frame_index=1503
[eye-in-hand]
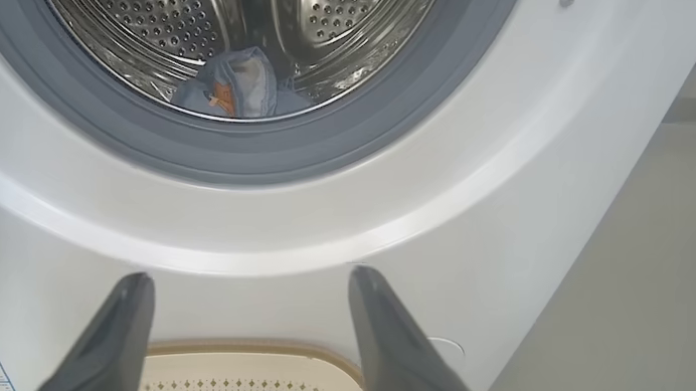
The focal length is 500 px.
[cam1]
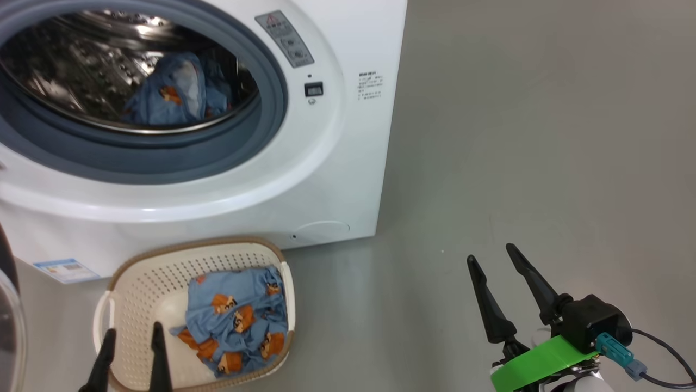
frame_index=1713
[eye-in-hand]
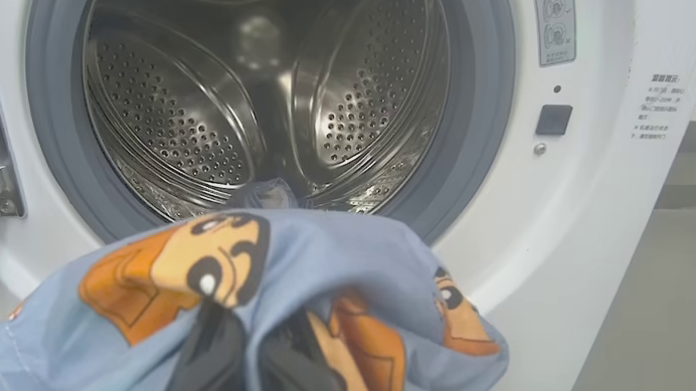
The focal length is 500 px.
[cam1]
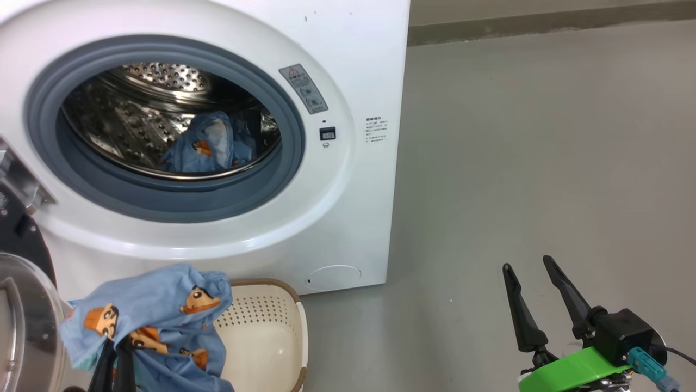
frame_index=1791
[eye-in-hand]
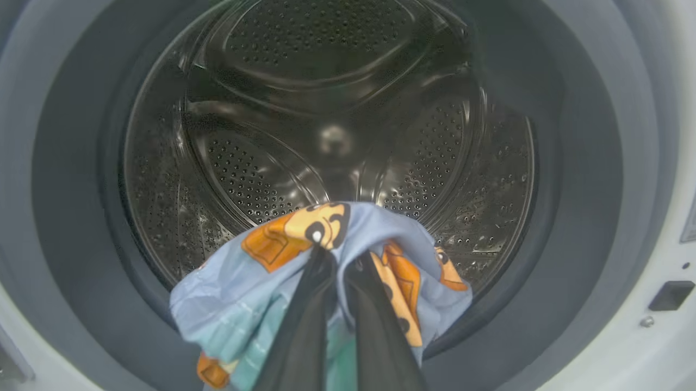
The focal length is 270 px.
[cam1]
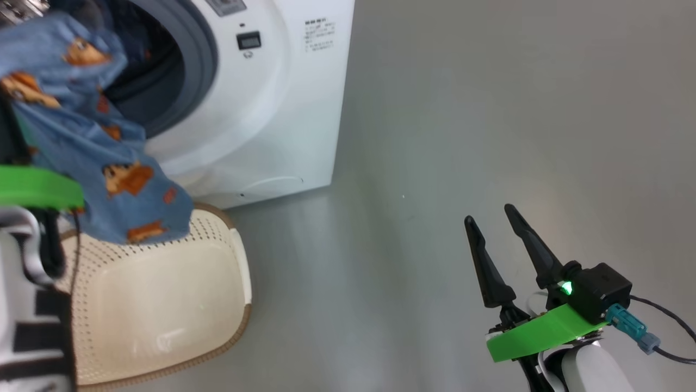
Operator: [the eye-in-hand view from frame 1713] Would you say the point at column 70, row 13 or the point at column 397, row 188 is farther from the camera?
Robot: point at column 397, row 188
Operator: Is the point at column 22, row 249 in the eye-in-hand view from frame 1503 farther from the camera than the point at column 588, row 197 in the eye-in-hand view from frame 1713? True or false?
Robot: false
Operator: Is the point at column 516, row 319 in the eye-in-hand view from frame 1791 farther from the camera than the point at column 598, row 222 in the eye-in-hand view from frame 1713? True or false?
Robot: false
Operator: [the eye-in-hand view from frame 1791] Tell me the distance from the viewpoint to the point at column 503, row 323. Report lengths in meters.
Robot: 0.179
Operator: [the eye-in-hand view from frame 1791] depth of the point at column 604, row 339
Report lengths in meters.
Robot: 0.173
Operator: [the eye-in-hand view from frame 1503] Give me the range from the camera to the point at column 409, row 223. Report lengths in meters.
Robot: 0.396
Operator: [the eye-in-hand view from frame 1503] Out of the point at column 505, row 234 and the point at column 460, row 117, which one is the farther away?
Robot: point at column 505, row 234
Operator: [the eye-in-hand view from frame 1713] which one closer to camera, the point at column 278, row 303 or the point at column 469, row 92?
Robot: point at column 278, row 303
